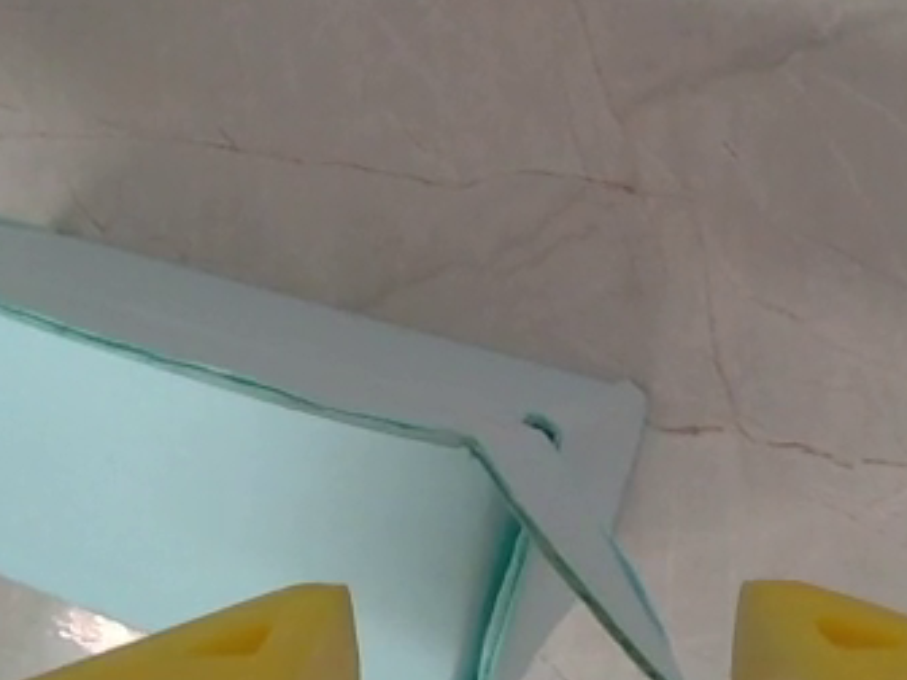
Input: Give the depth of the paper box at (163, 443) relative to the camera. Give it in centimetres. Round it. Use a full sentence.
Output: From the viewpoint of this photo, the paper box at (163, 443) is 14 cm away.
Input: How far must I translate sideways so my jaws align with the paper box at (163, 443), in centimetres? Round it. Use a full sentence.
Output: The TCP must translate sideways to align with the paper box at (163, 443), by 5 cm to the left.
